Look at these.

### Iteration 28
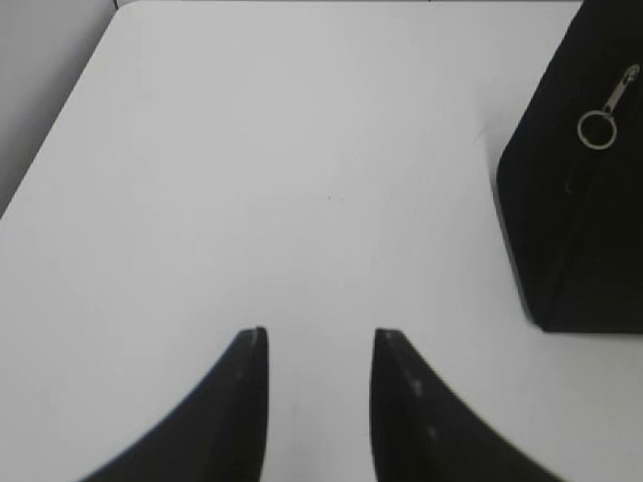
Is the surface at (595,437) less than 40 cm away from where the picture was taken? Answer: yes

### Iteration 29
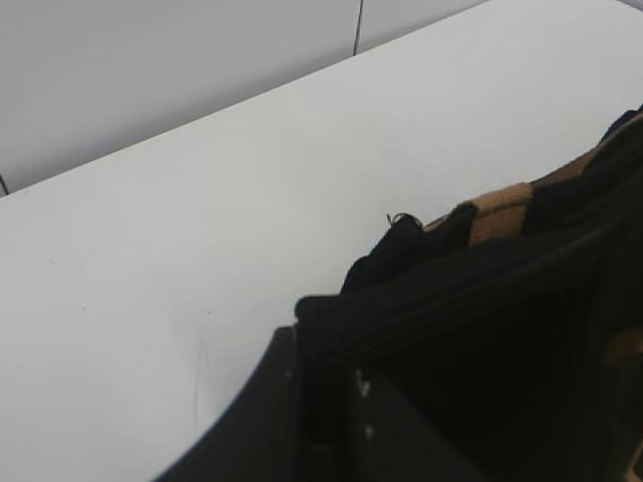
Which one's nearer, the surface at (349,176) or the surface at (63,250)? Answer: The surface at (63,250) sits closer.
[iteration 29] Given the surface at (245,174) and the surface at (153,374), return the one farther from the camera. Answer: The surface at (245,174) is deeper.
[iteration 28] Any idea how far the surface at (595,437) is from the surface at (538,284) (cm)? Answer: 8.5 cm
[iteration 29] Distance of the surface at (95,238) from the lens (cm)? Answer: I'd estimate 42.5 cm.
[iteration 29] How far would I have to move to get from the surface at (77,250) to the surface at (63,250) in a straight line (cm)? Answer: approx 1.0 cm
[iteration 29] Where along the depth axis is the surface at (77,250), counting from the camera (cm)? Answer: Somewhere near 41.7 cm.
